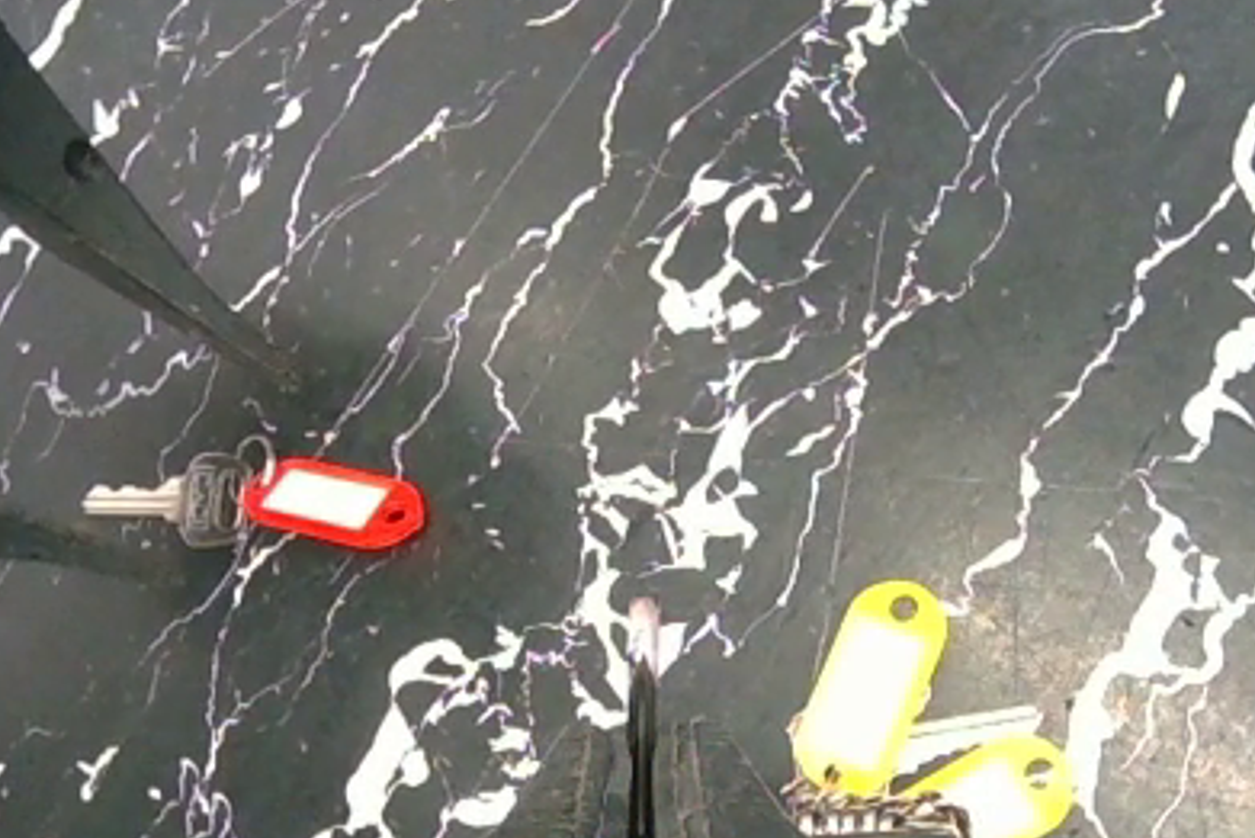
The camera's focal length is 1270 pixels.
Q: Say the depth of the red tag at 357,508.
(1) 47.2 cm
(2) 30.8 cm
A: (2) 30.8 cm
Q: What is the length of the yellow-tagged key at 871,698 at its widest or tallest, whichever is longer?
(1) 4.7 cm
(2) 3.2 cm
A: (1) 4.7 cm
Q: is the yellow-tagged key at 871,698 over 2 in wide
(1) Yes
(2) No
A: (2) No
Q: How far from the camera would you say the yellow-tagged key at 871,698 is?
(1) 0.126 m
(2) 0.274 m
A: (2) 0.274 m
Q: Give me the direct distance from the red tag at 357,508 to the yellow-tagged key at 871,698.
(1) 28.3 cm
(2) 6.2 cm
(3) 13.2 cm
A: (3) 13.2 cm
